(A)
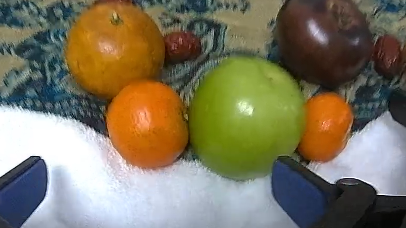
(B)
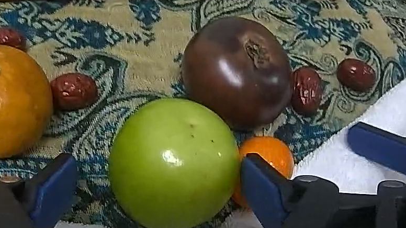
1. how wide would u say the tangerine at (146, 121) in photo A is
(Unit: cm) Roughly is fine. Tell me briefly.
The tangerine at (146, 121) in photo A: about 4 cm.
